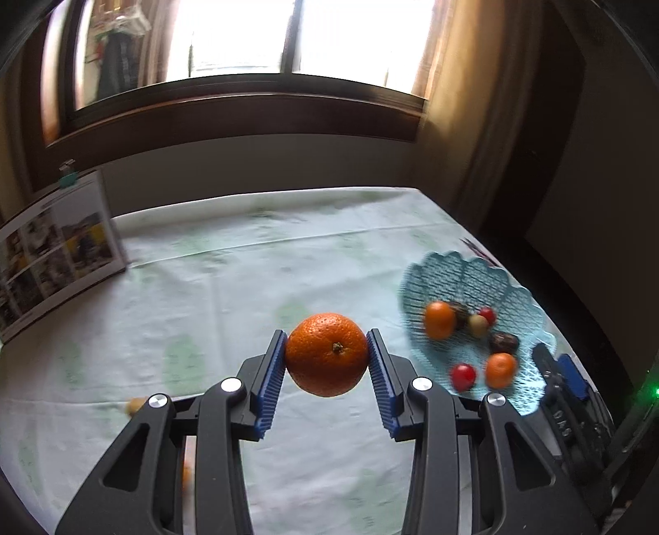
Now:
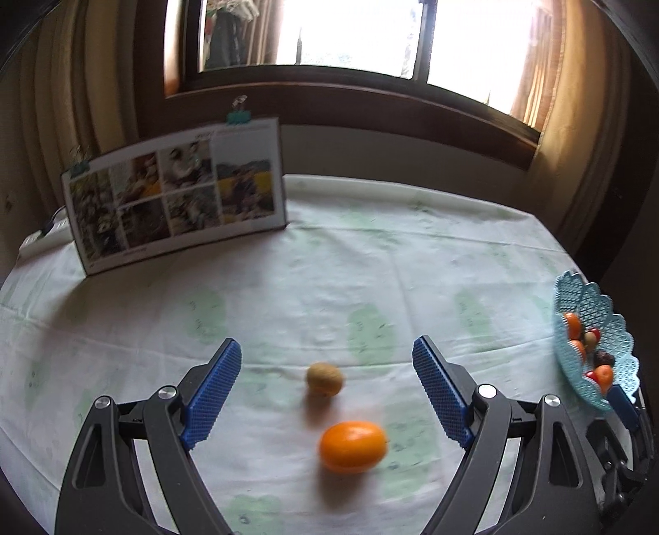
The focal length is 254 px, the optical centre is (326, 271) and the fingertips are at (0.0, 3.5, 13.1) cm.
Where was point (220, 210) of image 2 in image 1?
[72, 267]
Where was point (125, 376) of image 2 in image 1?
[36, 425]
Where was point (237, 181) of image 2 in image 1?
[78, 238]
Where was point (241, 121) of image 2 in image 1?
[71, 183]
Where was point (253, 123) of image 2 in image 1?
[80, 181]
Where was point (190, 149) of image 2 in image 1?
[40, 219]
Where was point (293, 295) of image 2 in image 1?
[125, 337]
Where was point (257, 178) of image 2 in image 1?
[93, 231]
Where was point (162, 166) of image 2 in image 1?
[25, 240]
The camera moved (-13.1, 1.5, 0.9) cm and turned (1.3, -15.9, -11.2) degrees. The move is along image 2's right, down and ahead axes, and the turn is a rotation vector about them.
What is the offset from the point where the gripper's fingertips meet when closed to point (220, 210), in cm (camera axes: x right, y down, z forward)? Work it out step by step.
Same point in image 1: (72, 267)
Lens distortion: too large to triangulate
Depth ~ 27.8 cm
Right of the camera ~ -12.8 cm
Down from the camera ~ -7.4 cm
From the fingertips = (right, down, depth) - fingertips = (-12.8, -7.4, 27.8) - (0.0, 3.5, 13.1) = (-12.8, -10.9, 14.7) cm
Would the fingertips close on that exact spot? no
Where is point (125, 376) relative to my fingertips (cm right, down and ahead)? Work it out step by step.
Same point in image 1: (36, 425)
Lens distortion: too large to triangulate
Depth ~ 15.5 cm
Right of the camera ~ -17.6 cm
Down from the camera ~ 9.1 cm
From the fingertips = (right, down, depth) - fingertips = (-17.6, 9.1, 15.5) - (0.0, 3.5, 13.1) = (-17.6, 5.6, 2.4) cm
Would the fingertips close on that exact spot? no
